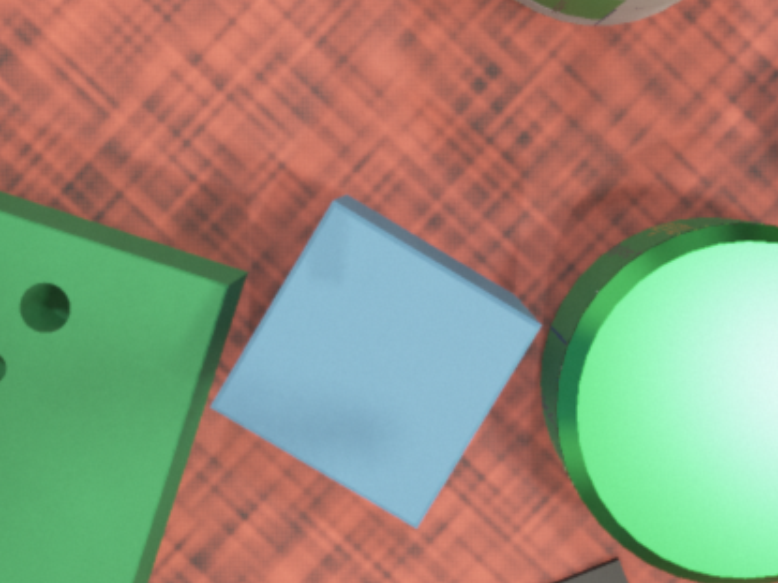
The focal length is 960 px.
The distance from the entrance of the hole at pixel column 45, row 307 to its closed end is 1.9 cm.
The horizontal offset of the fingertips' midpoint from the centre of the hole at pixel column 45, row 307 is 9.9 cm.
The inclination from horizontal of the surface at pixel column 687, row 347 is 0 deg.
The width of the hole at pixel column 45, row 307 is 1.2 cm.
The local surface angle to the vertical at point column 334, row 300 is 90 deg.
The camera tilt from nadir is 7 deg.
